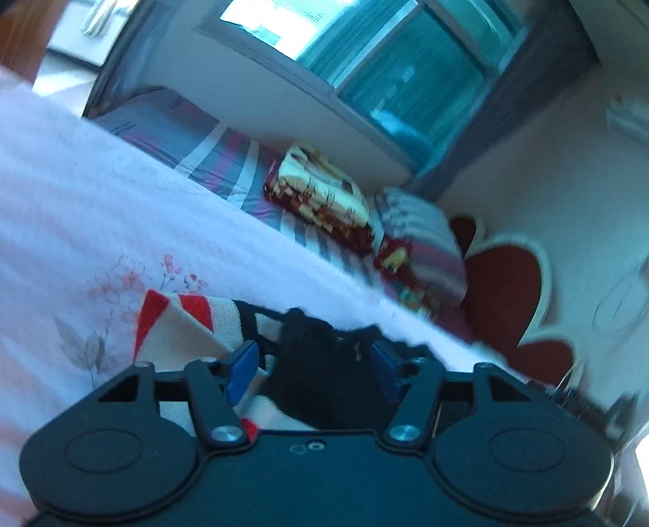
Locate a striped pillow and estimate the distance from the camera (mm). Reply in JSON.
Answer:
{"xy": [421, 238], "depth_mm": 1324}

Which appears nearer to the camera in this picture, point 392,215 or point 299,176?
point 299,176

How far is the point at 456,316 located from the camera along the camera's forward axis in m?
1.435

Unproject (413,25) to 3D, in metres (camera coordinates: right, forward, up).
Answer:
(0.566, 1.244, 1.470)

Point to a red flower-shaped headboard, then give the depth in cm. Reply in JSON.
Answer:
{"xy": [502, 283], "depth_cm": 141.4}

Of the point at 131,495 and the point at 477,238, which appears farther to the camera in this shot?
the point at 477,238

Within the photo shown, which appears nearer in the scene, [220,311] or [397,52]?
[220,311]

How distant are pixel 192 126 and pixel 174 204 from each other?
3.664 feet

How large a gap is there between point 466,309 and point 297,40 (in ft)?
5.945

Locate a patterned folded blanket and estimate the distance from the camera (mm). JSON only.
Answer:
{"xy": [321, 202], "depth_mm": 1083}

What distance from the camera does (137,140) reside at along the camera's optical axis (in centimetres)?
76.3

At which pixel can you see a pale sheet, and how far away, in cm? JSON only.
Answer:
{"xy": [121, 210], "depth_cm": 18.7}

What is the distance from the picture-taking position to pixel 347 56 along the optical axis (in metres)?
1.399

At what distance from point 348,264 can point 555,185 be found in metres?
1.450

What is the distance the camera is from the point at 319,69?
4.751ft

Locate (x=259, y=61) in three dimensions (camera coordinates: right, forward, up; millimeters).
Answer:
(-295, 1241, 1097)

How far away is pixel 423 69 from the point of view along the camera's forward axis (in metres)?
1.445

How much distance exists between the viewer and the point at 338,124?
1.510 m

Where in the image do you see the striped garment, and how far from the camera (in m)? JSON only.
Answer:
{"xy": [182, 324], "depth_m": 0.143}

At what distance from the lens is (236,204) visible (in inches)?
35.26

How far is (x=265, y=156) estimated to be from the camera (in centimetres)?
138.1

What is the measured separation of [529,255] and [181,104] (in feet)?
6.361
